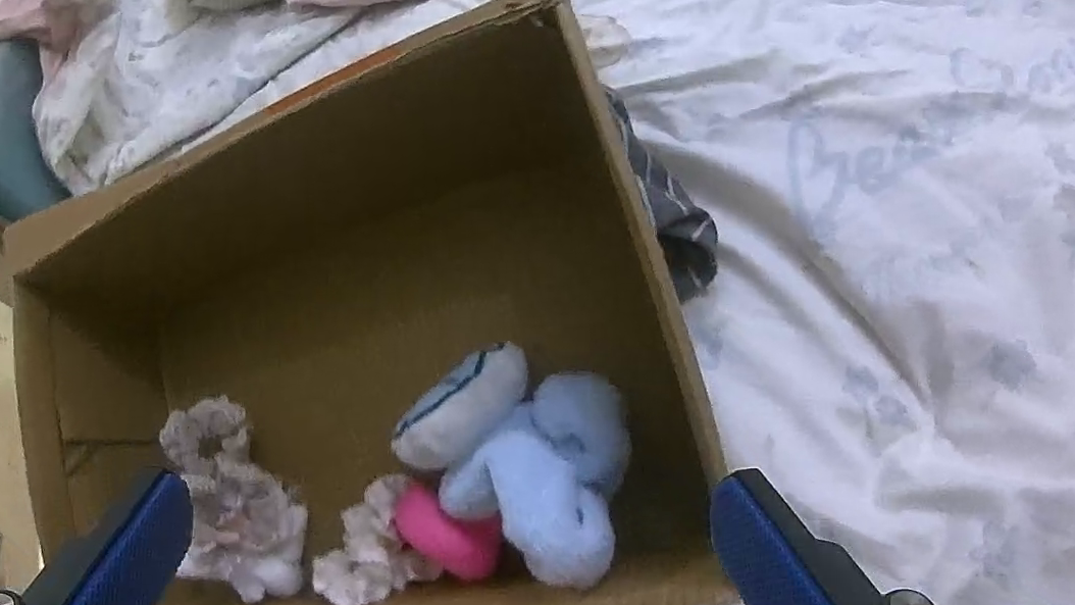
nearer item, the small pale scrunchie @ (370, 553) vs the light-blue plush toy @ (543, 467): The light-blue plush toy.
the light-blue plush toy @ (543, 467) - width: 74 millimetres.
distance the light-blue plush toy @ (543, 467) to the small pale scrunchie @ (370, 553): 95 millimetres.
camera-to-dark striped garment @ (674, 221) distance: 270 millimetres.
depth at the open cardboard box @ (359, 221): 305 millimetres.
